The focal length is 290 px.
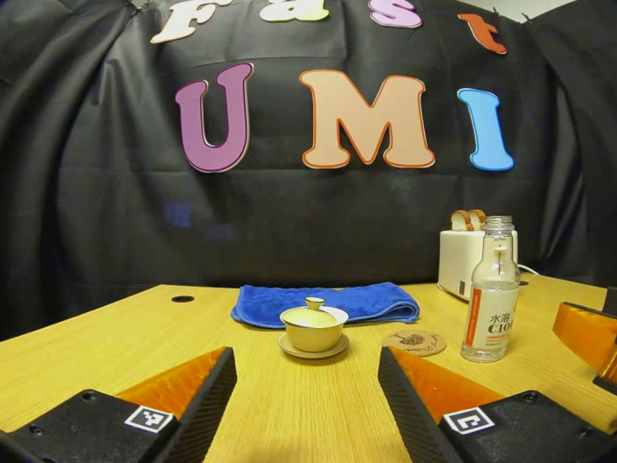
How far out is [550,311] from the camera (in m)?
0.351

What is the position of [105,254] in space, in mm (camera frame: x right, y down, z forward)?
(-552, 71, 629)

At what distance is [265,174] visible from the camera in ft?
2.146

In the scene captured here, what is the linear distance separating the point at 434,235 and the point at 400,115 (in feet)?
1.160

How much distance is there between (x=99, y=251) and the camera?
619 mm

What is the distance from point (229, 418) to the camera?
18.4 centimetres

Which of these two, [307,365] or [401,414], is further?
[307,365]

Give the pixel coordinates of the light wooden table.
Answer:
(38, 356)

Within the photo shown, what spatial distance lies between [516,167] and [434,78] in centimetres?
36.9

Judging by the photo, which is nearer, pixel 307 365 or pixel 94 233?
pixel 307 365

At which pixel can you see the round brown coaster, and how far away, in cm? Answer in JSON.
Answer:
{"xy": [414, 342], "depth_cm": 33.5}

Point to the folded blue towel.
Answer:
[324, 302]

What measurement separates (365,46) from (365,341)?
2.622ft

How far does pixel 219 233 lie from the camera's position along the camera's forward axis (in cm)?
68.6

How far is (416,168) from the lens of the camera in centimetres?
64.5

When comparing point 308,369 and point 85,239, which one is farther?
point 85,239

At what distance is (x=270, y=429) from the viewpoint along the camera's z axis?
0.172 meters

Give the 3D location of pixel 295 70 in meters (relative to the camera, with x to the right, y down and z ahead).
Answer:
(-0.036, -0.469, 0.624)

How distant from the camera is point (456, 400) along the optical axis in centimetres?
8.2

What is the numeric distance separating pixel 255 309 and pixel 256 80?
60.6 centimetres
